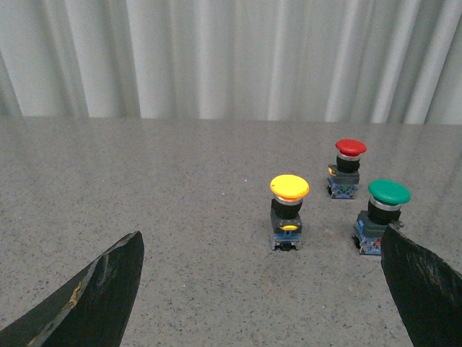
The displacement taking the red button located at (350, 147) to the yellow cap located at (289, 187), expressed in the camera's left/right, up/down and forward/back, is 9.4 centimeters to the left, 4.7 centimeters down and 8.2 centimeters back.
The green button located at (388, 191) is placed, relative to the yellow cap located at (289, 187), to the right in this shot.
